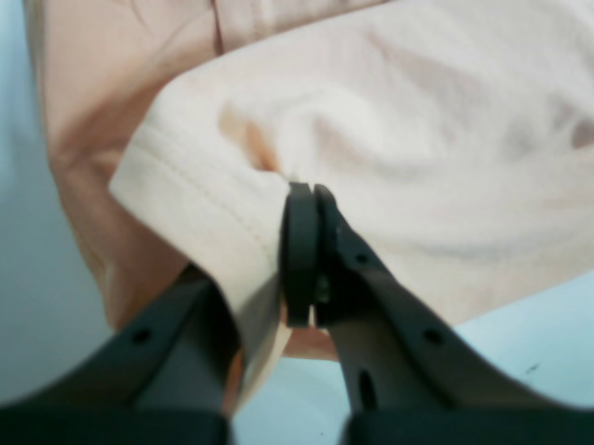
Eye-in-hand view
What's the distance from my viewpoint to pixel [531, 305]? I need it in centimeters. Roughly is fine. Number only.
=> 17
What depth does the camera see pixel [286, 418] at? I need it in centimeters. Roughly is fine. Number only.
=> 16
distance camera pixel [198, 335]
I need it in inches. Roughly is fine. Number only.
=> 3
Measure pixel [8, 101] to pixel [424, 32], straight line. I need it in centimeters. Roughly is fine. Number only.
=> 17
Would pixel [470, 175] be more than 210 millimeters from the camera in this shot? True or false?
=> false
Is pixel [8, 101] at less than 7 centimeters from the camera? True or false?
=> false
